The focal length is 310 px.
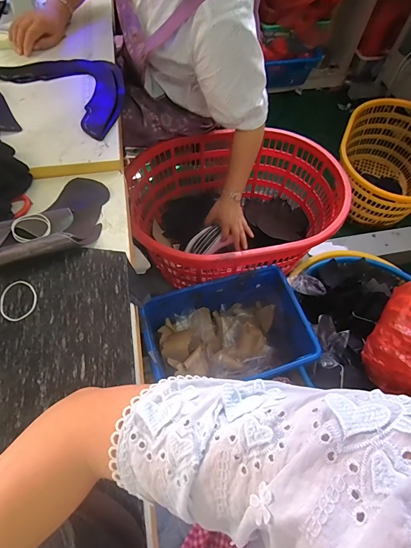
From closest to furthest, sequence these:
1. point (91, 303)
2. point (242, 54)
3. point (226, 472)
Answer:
1. point (226, 472)
2. point (91, 303)
3. point (242, 54)

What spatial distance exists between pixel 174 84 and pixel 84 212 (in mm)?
498

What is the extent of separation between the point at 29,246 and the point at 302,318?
60.6cm

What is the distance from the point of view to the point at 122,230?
52.8 centimetres

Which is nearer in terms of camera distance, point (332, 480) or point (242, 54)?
point (332, 480)

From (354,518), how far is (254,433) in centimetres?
5.8

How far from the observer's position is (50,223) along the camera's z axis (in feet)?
1.67

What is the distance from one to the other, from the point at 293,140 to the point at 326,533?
3.342ft

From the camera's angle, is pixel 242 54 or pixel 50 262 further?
pixel 242 54

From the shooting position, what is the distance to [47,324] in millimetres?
430

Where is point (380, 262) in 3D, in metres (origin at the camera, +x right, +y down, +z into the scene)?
(0.586, -0.040, 1.041)

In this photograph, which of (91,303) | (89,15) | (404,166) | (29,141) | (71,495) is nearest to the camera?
(71,495)

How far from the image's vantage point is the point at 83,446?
217mm

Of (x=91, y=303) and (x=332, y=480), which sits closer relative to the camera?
(x=332, y=480)

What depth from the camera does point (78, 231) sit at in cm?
51.8

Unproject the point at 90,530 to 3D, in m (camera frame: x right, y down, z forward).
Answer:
(-0.111, 0.247, 0.299)

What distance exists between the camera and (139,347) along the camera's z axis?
0.45 meters

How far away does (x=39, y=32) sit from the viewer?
0.70 m

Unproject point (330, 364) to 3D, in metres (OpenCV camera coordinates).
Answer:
(0.377, 0.271, 0.934)

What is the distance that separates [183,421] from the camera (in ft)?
0.65

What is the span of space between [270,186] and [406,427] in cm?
105.7

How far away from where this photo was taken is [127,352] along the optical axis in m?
0.42

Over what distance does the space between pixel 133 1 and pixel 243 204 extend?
0.64 metres
